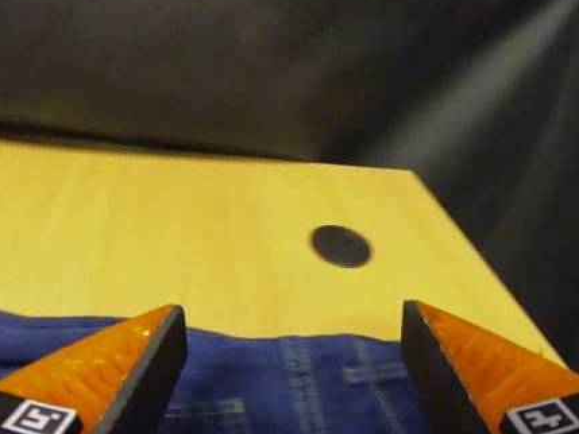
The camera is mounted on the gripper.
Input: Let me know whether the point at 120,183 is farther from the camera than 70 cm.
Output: No
